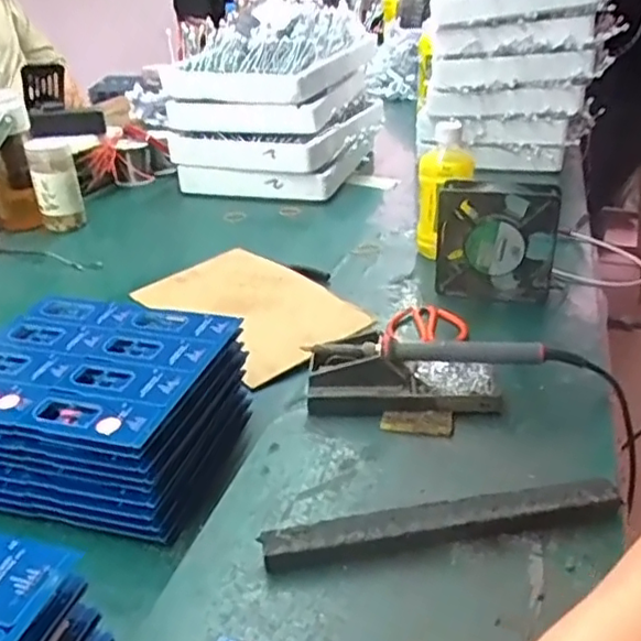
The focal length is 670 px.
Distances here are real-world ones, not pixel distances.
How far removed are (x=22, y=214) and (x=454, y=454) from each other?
75.6cm

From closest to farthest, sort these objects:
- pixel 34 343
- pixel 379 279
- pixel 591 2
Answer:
pixel 34 343, pixel 379 279, pixel 591 2

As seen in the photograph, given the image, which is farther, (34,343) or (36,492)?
(34,343)

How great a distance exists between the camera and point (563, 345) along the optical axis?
72.5 cm

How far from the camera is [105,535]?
1.479ft

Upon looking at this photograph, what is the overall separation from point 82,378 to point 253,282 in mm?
305

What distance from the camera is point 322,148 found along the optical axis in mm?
998

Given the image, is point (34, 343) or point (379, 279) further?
point (379, 279)

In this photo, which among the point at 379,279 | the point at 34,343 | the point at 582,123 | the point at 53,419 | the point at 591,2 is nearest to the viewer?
the point at 53,419

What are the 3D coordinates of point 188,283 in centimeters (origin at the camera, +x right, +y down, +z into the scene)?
(-15.1, -4.2, 77.4)

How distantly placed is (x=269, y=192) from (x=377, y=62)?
1.01 metres

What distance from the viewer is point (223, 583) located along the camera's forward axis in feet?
1.37

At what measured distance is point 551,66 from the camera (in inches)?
41.18

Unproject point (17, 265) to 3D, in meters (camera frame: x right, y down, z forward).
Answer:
(-0.392, -0.070, 0.872)

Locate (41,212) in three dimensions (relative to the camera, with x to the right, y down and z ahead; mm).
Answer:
(-402, -156, 973)

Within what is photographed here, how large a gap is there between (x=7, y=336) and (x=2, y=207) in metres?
0.51

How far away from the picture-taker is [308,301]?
0.72 m

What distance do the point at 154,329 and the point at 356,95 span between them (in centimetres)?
81.1

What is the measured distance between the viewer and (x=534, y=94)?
106.7cm

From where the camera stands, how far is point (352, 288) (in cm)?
78.5

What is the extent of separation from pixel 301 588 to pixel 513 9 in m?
0.93

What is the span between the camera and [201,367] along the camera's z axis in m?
0.50

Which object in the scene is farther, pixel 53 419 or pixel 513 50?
pixel 513 50
